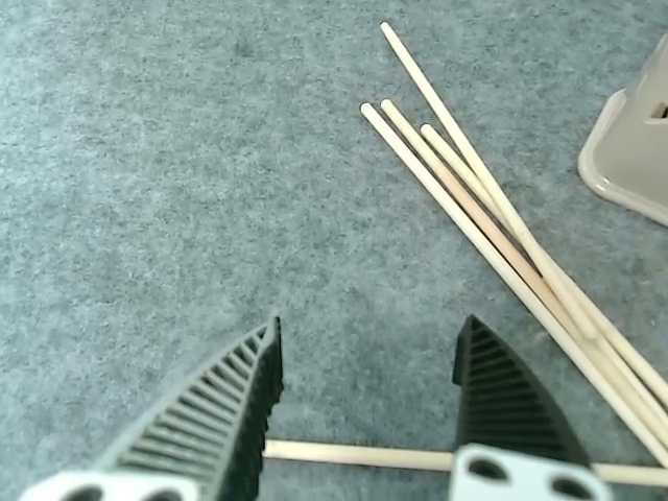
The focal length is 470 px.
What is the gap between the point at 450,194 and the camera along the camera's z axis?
0.216 metres

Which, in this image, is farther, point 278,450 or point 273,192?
point 273,192

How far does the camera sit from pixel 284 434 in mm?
176

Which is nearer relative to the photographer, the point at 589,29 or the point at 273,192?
the point at 273,192

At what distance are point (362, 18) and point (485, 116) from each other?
9.3 centimetres

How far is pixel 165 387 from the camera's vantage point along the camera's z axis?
0.184m

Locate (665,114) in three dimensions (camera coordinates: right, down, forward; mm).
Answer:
(132, -55, 187)

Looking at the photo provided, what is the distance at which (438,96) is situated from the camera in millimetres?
243

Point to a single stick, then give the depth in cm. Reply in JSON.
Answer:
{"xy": [355, 454], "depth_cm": 17.1}

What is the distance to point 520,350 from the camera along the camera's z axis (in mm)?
187

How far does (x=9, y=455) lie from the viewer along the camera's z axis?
17.5 cm

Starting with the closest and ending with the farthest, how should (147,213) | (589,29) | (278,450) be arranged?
(278,450)
(147,213)
(589,29)

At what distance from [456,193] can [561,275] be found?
0.056m

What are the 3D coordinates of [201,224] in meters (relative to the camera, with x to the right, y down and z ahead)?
(-0.059, -0.013, 0.211)

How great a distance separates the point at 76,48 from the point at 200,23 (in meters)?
0.068

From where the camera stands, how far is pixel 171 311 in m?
0.196

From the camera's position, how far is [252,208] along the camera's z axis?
212mm

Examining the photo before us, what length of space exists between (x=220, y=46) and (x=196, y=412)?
8.78 inches
